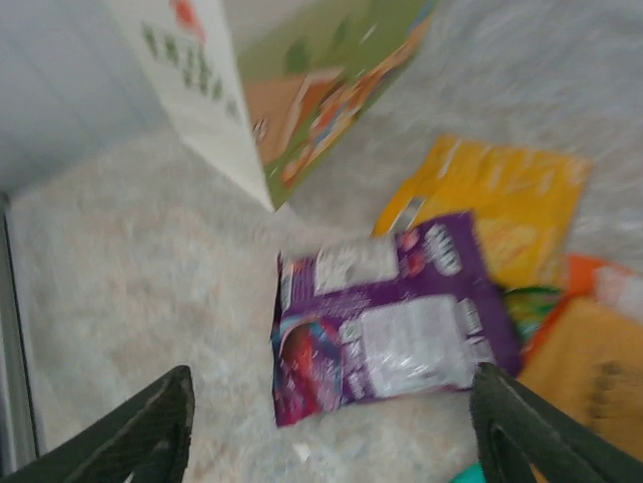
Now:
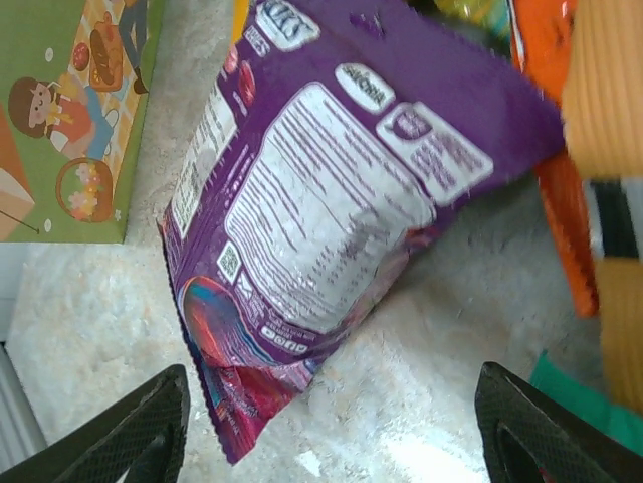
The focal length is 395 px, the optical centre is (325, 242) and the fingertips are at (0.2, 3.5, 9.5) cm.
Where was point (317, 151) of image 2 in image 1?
[440, 327]
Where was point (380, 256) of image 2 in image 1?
[432, 384]
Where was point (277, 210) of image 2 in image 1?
[401, 332]
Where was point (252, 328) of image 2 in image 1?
[345, 370]
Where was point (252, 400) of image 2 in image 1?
[304, 401]
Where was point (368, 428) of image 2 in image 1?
[352, 451]
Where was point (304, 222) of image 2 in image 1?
[414, 349]
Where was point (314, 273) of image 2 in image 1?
[401, 372]
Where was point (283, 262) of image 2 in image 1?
[388, 356]
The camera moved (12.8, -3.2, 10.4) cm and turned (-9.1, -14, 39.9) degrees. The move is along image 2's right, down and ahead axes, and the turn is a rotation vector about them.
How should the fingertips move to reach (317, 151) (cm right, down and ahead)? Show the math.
Same point in image 1: (440, 327)
Lens distortion: small
Without the rotation = (440, 327) rotated by (9.1, 14, -39.9) degrees = (557, 135)
Shift in x = 557 − 317 = 240 px
Pixels from centre = 557 − 325 = 232 px
Depth = (focal length × move right − pixels from centre × move ahead) ÷ shift = (395 × 12.8 − 232 × 10.4) ÷ 240 = (5056 − 2412.8) ÷ 240 = 2643.2 ÷ 240 = 11.0 cm
Right of the camera = (x − centre x) × depth ÷ focal length = (317 − 325) × 11.0 ÷ 395 = -0.2 cm
Down from the camera = (y − centre y) × depth ÷ focal length = (151 − 242) × 11.0 ÷ 395 = -2.5 cm
Offset = (right, down, depth) − fingertips = (-0.2, -2.5, 11.0) − (0.2, 3.5, 9.5) = (-0.4, -6.0, 1.5) cm
Would closing now pinch that exact spot? no
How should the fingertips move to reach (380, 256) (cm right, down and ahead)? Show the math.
Same point in image 1: (432, 384)
Lens distortion: small
Without the rotation = (432, 384) rotated by (9.1, 14, -39.9) degrees = (588, 190)
Shift in x = 588 − 380 = 208 px
Pixels from centre = 588 − 325 = 263 px
Depth = (focal length × move right − pixels from centre × move ahead) ÷ shift = (395 × 12.8 − 263 × 10.4) ÷ 208 = (5056 − 2735.2) ÷ 208 = 2320.8 ÷ 208 = 11.2 cm
Right of the camera = (x − centre x) × depth ÷ focal length = (380 − 325) × 11.2 ÷ 395 = 1.6 cm
Down from the camera = (y − centre y) × depth ÷ focal length = (256 − 242) × 11.2 ÷ 395 = 0.4 cm
Offset = (right, down, depth) − fingertips = (1.6, 0.4, 11.2) − (0.2, 3.5, 9.5) = (1.4, -3.1, 1.7) cm
Would closing now pinch that exact spot? no
